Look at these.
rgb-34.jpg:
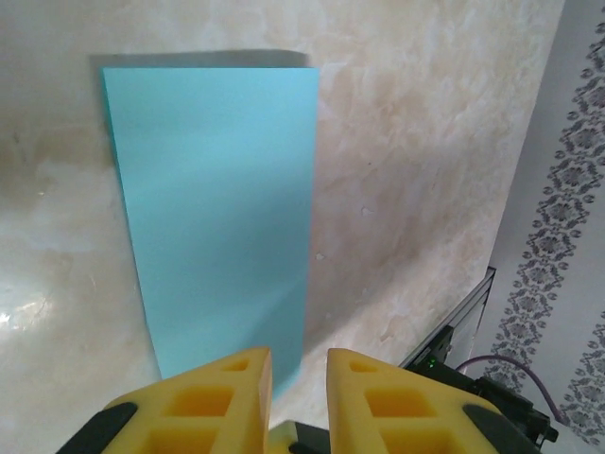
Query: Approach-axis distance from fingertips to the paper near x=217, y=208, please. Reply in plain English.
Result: 81mm ahead.
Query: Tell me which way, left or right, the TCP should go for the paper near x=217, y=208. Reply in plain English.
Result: Pretty sure it's left.
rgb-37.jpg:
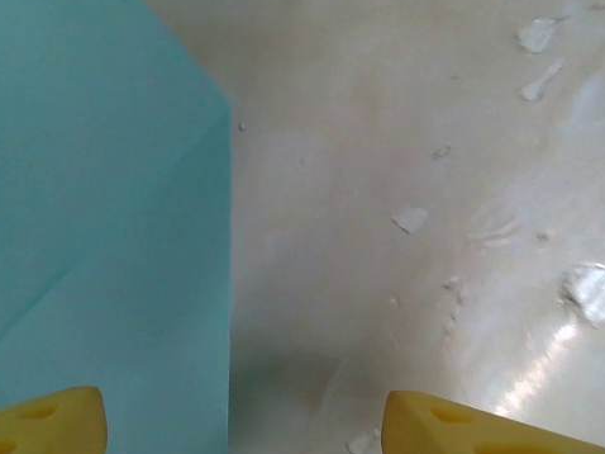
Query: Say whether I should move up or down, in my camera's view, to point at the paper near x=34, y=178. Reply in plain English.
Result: The gripper should go up.
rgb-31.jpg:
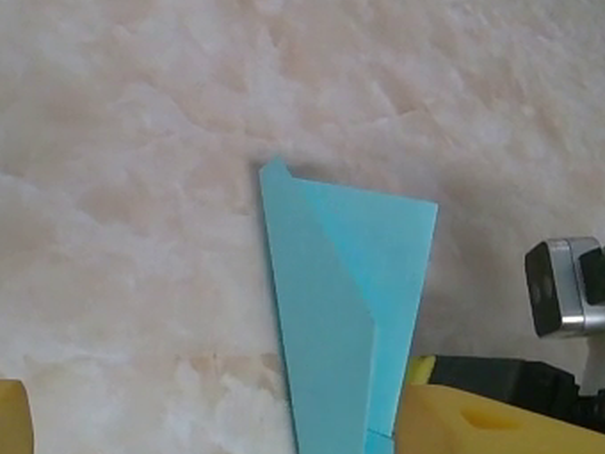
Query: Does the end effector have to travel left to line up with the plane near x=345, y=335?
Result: no
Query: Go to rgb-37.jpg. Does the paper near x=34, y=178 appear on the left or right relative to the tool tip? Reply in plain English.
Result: For the paper near x=34, y=178, it's left.
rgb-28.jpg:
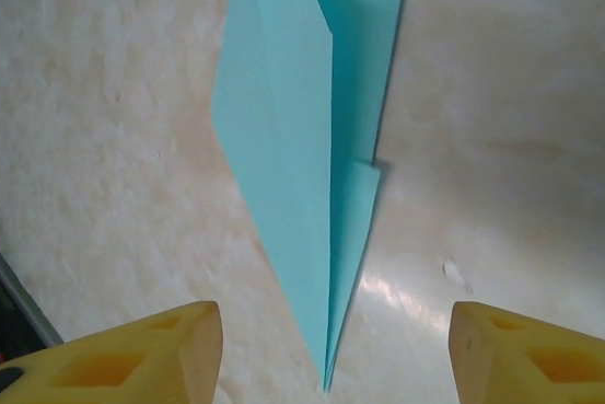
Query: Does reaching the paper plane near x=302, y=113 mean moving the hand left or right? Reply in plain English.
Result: That's left.
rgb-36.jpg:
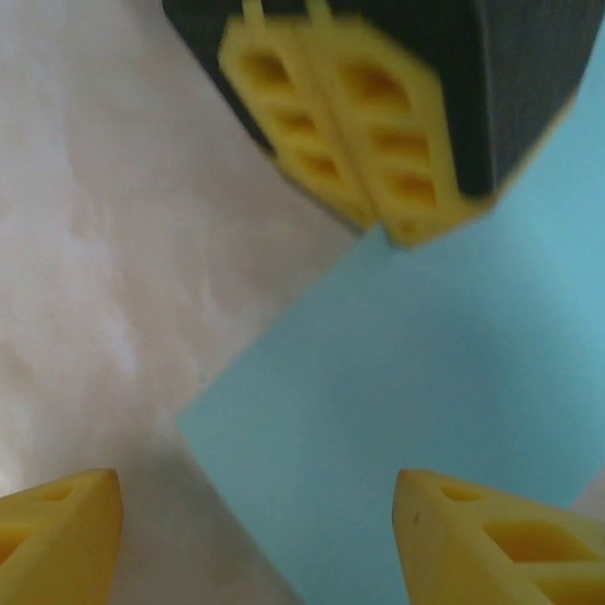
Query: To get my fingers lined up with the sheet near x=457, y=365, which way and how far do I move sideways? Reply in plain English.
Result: I'd say 52mm right.
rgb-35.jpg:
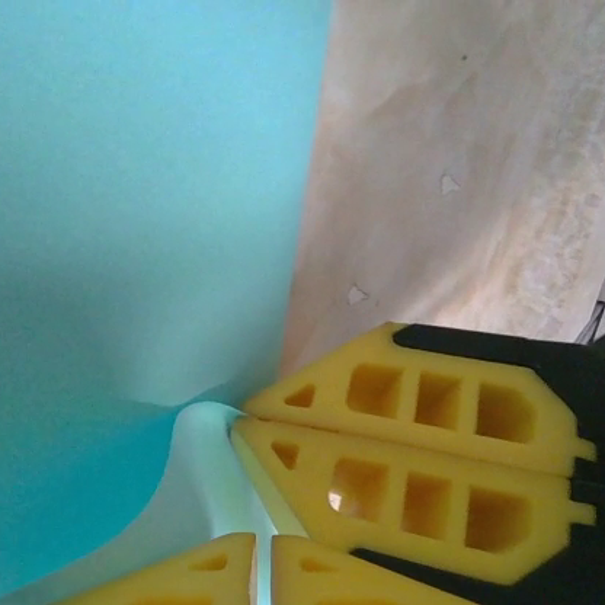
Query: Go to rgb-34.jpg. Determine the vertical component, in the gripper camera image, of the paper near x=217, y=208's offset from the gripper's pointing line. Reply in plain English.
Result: Moving 9mm up aligns it.
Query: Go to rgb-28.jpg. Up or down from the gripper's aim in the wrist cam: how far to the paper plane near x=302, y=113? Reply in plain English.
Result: 12mm up in the wrist view.
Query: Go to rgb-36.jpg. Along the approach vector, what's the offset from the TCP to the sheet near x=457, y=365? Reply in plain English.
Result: Close to 41mm.
